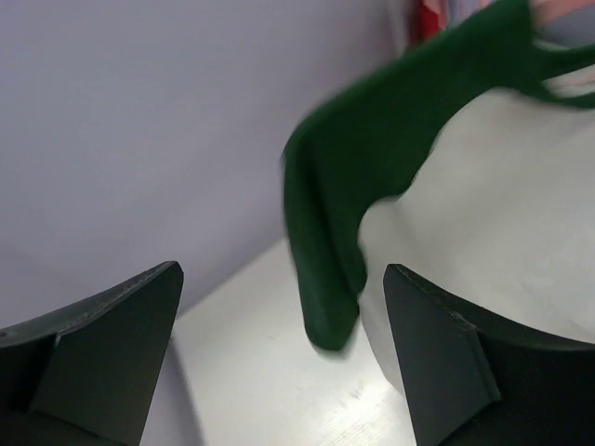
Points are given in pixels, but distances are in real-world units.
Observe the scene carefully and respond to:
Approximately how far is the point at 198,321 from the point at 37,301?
1.204 ft

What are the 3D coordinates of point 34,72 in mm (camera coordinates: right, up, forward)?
(-311, 189, 432)

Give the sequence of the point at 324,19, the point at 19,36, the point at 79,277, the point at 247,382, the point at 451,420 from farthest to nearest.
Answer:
the point at 247,382, the point at 79,277, the point at 324,19, the point at 19,36, the point at 451,420

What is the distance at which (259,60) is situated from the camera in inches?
22.17

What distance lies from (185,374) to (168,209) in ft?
1.188

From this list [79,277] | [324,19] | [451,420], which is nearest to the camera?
[451,420]

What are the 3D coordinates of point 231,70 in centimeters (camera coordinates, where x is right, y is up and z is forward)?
(-9.4, 24.2, 55.1)

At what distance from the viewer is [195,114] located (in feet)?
1.863

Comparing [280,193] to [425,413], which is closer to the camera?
[425,413]

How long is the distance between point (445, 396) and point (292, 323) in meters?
0.668

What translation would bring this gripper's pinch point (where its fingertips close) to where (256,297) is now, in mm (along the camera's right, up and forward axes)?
(-79, -138, 667)

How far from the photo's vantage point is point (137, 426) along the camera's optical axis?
11.1 cm

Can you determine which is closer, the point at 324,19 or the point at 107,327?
the point at 107,327

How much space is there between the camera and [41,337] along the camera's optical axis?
0.238ft

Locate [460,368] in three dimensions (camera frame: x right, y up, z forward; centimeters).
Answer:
(3.8, -3.2, 8.2)

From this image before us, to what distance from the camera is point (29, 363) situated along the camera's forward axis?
0.066m

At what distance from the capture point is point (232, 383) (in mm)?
713

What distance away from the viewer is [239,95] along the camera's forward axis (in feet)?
1.916

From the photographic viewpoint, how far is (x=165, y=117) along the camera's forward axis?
0.547 meters

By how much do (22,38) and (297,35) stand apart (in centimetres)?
36.3

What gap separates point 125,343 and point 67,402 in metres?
0.026

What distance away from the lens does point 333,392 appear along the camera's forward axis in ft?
2.045

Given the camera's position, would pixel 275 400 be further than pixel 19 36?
Yes

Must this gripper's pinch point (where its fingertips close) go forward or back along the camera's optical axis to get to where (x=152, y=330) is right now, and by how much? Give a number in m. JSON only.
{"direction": "back", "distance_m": 0.027}

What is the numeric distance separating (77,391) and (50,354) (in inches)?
0.58

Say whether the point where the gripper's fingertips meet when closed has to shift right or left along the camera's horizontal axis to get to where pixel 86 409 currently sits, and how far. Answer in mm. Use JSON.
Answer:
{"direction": "left", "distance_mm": 43}

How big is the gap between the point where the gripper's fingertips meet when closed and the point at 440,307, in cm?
7.0
